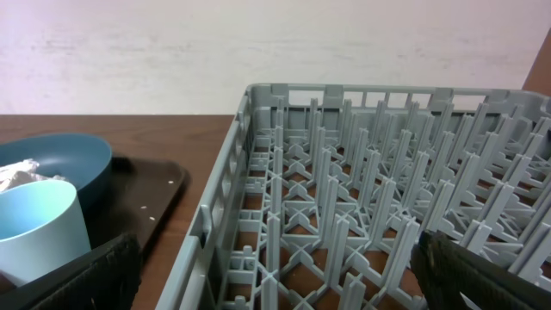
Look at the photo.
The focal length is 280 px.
Relative to the camera, the spot at pixel x=498, y=233 sits at a depth of 30.5 cm.
The distance from the camera to the spot at pixel x=200, y=184 is 40.1 cm.
Measured from the camera, the farther of the spot at pixel x=337, y=272 and the spot at pixel x=96, y=31 is the spot at pixel x=96, y=31.
The distance of the spot at pixel x=96, y=31 from the spot at pixel x=337, y=272 is about 58.9 cm.
From where the picture was taken, the spot at pixel x=318, y=42 is about 53.9 cm away.
From where the picture was taken, the spot at pixel x=352, y=196 is about 37.0 cm away.
